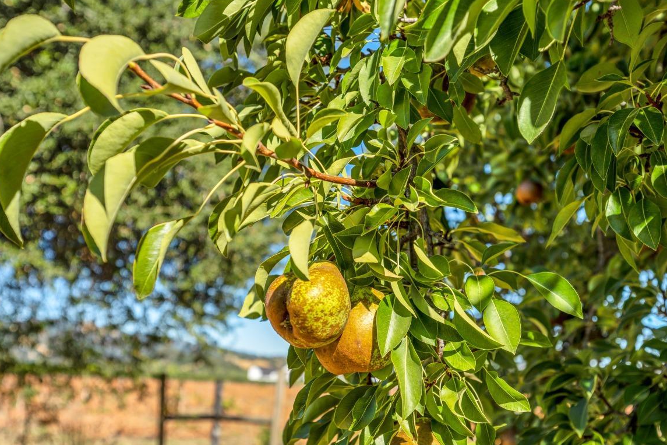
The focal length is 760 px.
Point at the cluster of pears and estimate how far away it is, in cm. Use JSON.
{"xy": [356, 353], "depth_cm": 66.6}
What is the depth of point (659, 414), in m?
0.984
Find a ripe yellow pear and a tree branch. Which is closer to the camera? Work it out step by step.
Ripe yellow pear: at (356, 337), depth ~ 66.5 cm
Tree branch: at (260, 146), depth ~ 59.5 cm
Depths: 59.5 < 66.5
Answer: tree branch
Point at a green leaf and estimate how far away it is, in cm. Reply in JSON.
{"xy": [13, 171], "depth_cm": 50.6}
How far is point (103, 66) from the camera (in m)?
0.470
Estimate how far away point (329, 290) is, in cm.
63.8
